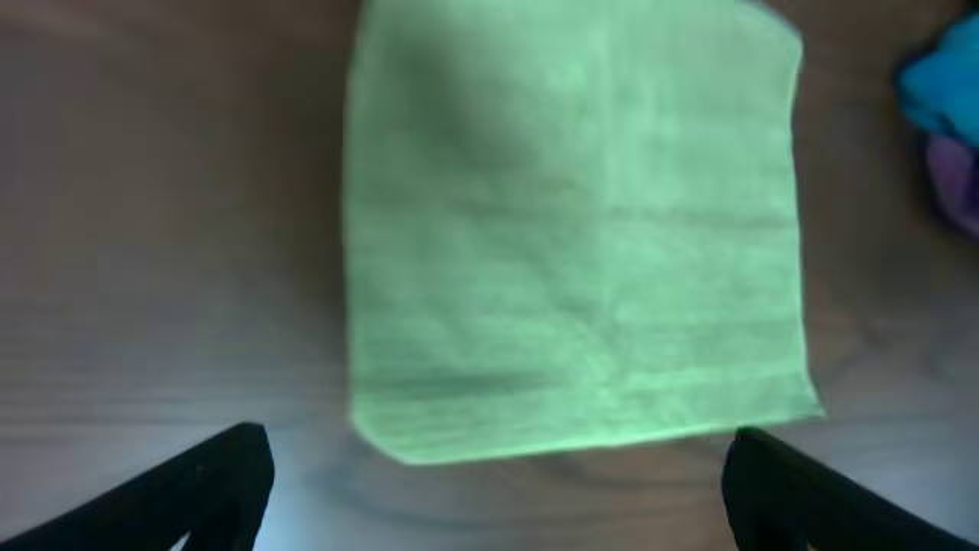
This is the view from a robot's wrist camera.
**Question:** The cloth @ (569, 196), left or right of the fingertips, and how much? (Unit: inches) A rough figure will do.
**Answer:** Right 2 inches

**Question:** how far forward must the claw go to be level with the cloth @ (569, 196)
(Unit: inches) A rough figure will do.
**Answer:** 9 inches

